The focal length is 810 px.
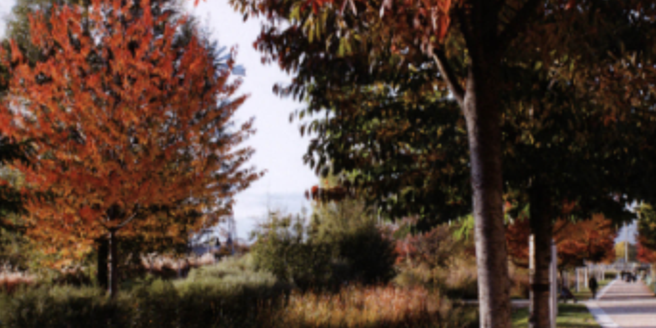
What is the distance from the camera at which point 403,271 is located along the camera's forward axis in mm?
29173

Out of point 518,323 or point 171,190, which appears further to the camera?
point 518,323

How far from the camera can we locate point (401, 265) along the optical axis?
31.8 m

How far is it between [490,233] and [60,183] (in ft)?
39.0

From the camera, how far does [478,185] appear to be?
18.1 ft

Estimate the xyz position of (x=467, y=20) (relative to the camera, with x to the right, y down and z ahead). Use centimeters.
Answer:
(92, -96, 545)

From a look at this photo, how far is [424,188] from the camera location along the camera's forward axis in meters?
8.66

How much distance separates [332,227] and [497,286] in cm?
2048

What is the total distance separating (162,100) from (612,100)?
10.5 meters

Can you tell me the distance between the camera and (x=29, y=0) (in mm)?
27675

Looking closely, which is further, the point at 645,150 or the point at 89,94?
the point at 89,94

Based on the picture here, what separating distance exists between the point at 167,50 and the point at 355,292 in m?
6.39

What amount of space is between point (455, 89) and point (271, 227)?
58.2 ft

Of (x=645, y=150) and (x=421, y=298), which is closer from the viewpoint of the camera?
(x=645, y=150)

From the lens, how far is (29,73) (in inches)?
629

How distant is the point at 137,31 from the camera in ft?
54.8

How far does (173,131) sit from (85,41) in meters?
2.56

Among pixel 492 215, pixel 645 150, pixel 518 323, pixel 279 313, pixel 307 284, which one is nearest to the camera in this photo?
pixel 492 215

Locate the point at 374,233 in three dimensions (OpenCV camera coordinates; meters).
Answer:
(1.47, 2.18, 26.16)

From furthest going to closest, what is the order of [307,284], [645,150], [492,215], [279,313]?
[307,284] → [279,313] → [645,150] → [492,215]

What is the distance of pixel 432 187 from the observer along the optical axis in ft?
28.6

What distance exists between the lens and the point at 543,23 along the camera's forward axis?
701 cm

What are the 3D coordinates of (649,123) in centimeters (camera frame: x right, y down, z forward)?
(304, -39, 794)
